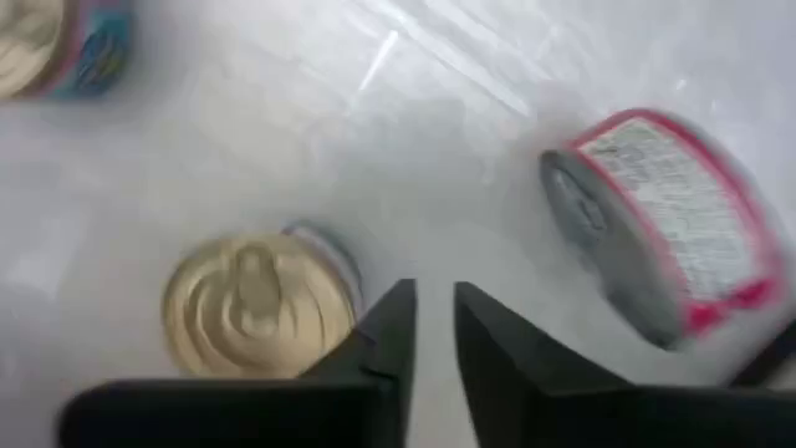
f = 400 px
Pushing it toward the image centre, which direction does the red-labelled tin at pixel x=658, y=224 go: left or right?
left
Should the camera pan left to bring the red-labelled tin at pixel x=658, y=224 to the centre of the shot?
no
